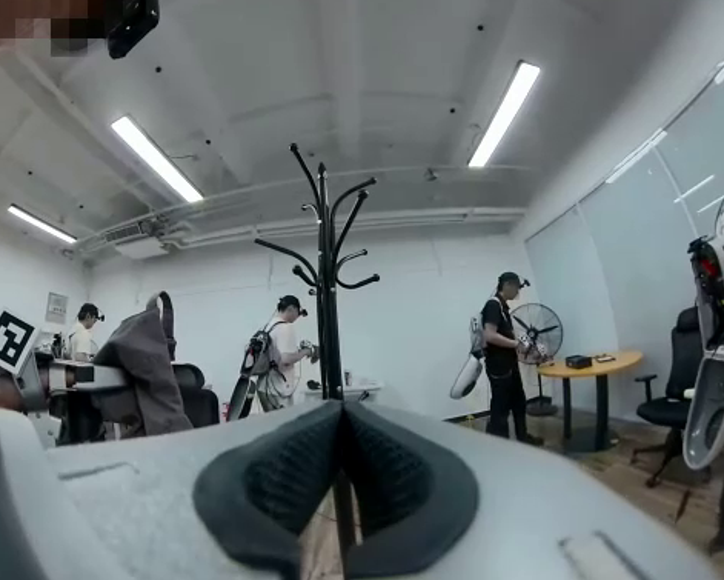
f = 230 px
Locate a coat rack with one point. (x=329, y=296)
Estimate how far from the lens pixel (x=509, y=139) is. approx. 262 centimeters
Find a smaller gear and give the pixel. no smaller gear in this image
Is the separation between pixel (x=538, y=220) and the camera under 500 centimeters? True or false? true
